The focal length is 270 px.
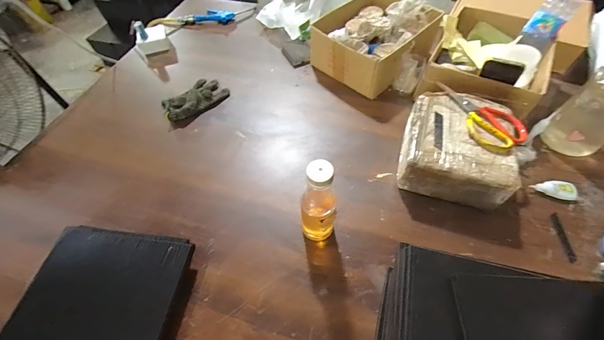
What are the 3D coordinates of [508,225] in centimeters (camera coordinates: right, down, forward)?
(41.3, 11.0, 53.7)

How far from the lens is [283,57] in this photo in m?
0.85

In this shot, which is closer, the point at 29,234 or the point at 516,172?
the point at 516,172

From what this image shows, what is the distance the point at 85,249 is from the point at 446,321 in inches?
23.48

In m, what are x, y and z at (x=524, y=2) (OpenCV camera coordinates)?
(0.665, -0.500, 0.802)

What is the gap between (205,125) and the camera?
713 millimetres

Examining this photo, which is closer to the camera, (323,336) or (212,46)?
(323,336)

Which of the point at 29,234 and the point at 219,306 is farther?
the point at 29,234

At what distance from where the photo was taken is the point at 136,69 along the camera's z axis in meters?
0.83

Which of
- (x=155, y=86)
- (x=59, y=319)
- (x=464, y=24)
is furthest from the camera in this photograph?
(x=155, y=86)

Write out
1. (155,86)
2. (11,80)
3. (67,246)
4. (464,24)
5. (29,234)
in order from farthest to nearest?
(155,86)
(464,24)
(29,234)
(11,80)
(67,246)

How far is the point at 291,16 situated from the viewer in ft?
2.80

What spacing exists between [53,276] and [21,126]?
57.4cm

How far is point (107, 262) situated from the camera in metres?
0.48

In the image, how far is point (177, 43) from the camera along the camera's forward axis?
873mm

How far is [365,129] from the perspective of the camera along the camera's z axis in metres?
0.67

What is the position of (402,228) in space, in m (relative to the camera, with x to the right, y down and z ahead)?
(0.202, 0.118, 0.543)

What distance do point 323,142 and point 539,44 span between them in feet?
1.93

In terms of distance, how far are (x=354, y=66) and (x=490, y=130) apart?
13.58 inches

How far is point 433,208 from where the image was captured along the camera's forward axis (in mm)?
568

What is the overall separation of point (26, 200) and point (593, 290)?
1.06 metres

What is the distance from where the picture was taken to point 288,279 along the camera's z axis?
49.7cm

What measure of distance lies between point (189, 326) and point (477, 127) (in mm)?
658
